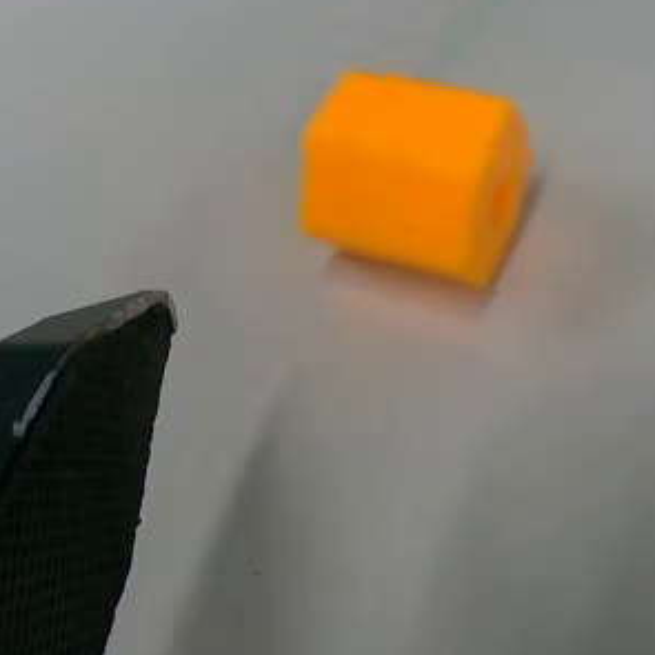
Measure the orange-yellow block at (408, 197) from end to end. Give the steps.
Actual size: about 2.9 cm
Endpoints: (390, 265), (440, 83)
Apparent size = sqrt((440 - 390)^2 + (265 - 83)^2) = 189 px
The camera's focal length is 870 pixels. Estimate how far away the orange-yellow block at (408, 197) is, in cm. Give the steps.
Distance from the camera = focal length * actual size / apparent size = 870 * 2.9 / 189 = 13.3 cm
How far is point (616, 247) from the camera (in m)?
0.147
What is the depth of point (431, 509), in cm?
12.1
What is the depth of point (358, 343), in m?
0.144
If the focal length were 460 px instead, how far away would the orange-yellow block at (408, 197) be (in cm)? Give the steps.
Distance from the camera = focal length * actual size / apparent size = 460 * 2.9 / 189 = 7.1 cm
